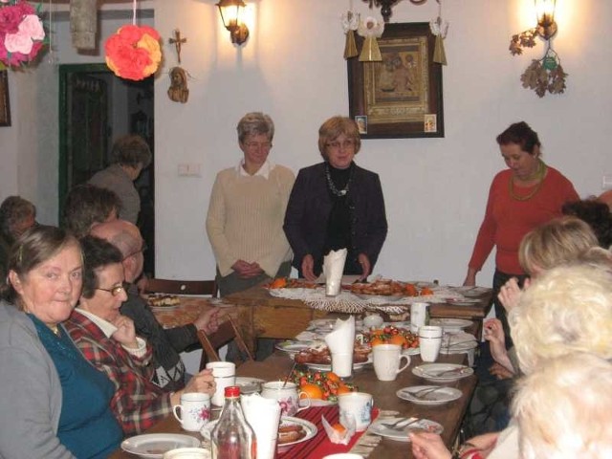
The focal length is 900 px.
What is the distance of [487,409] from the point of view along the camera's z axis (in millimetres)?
3346

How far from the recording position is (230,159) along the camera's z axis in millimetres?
6410

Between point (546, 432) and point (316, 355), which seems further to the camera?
point (316, 355)

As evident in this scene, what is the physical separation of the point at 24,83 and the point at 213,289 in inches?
112

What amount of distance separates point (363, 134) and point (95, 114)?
2781 mm

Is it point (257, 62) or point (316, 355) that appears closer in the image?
point (316, 355)

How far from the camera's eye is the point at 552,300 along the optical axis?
1.91 m

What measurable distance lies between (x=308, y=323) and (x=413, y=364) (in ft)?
3.74

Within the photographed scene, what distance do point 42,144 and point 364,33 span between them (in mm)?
3248

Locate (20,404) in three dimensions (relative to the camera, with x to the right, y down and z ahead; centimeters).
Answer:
(-70, 43, 219)

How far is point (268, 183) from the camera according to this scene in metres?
5.54

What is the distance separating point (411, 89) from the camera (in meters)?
5.97

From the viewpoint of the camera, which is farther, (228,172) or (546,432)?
(228,172)

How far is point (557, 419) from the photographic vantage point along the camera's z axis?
1.31m

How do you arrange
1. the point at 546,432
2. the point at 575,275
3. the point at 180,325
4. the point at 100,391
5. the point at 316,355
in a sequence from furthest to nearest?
the point at 180,325, the point at 316,355, the point at 100,391, the point at 575,275, the point at 546,432

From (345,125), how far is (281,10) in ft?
5.43

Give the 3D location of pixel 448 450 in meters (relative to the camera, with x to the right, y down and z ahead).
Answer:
(0.34, 0.53, 2.15)

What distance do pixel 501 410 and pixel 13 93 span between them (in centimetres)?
490

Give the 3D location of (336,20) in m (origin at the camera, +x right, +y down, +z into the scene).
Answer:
(0.21, -1.43, 6.14)

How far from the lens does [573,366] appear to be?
4.45 ft

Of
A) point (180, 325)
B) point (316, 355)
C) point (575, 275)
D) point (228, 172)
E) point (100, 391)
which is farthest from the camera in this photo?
point (228, 172)

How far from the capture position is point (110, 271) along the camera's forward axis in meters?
2.85

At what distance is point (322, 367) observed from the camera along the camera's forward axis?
295 cm
